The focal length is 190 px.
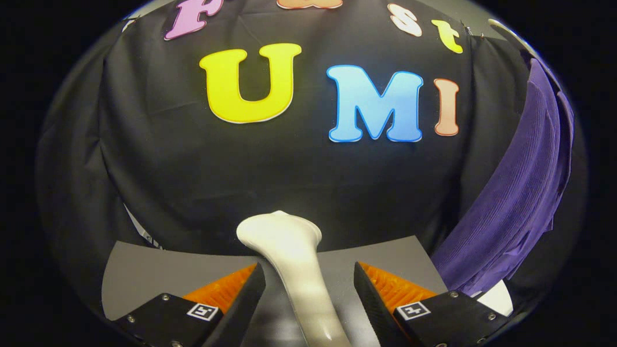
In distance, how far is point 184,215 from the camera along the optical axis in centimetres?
61.1

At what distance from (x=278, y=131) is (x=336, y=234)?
0.559 metres

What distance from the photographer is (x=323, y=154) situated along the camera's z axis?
2.071ft

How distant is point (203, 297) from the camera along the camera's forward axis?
0.078m

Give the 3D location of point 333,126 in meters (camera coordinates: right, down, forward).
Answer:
(0.079, -0.176, 0.597)

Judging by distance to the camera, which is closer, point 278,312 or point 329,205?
point 278,312

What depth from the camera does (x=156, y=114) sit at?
42.8 cm

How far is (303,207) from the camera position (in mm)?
708

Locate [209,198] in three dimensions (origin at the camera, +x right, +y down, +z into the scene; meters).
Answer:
(-0.353, 0.099, 0.609)

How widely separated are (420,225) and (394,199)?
30.4 centimetres

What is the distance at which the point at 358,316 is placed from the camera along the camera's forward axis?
0.151 m

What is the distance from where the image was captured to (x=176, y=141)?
0.491 meters

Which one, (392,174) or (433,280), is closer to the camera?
(433,280)

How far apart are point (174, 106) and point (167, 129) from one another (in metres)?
0.087

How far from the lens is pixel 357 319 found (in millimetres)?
147

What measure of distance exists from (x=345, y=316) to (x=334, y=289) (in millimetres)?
43

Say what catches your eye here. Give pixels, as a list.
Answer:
- purple ribbed garment [518,191]
- white garment steamer [303,278]
- grey table [152,275]

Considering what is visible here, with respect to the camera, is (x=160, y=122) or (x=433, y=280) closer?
(x=433, y=280)
